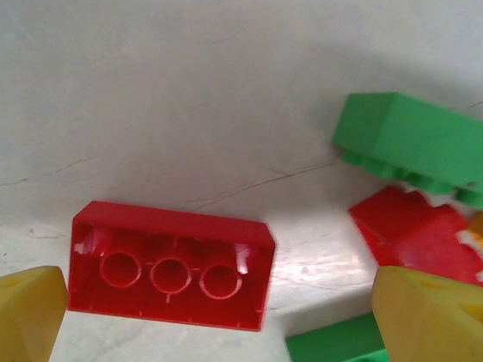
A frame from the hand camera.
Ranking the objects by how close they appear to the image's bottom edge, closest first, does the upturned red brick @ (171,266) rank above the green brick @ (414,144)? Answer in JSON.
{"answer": "yes"}
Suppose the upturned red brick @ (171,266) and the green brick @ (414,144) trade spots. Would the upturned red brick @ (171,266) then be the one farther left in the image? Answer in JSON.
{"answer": "no"}
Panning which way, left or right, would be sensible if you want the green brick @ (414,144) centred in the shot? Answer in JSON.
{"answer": "right"}
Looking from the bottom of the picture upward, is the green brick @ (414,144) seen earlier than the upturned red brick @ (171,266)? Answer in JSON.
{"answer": "no"}
